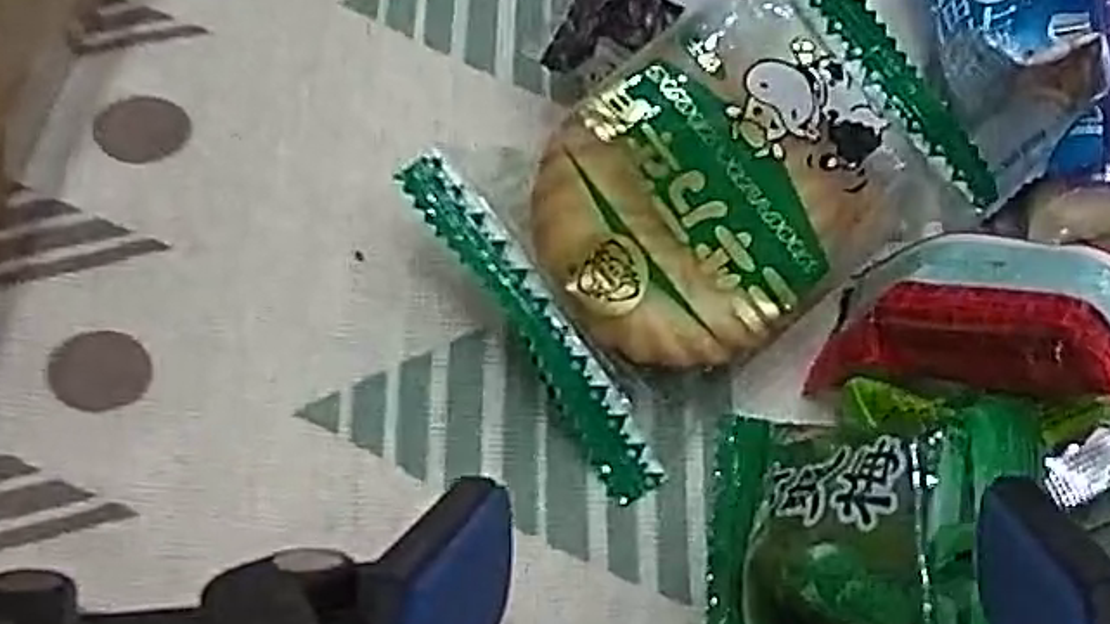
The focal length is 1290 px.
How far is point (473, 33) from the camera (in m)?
0.241
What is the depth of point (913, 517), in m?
0.166
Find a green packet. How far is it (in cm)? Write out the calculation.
Position in the image: (769, 144)
Endpoints: (516, 335), (907, 60)
Apparent size = √((907 - 516)² + (335 - 60)²) = 478 px
Physical size ≈ 7.7 cm
Distance = focal length · physical size / apparent size = 1290 · 7.7 / 478 = 20.8 cm
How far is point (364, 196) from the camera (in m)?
0.216
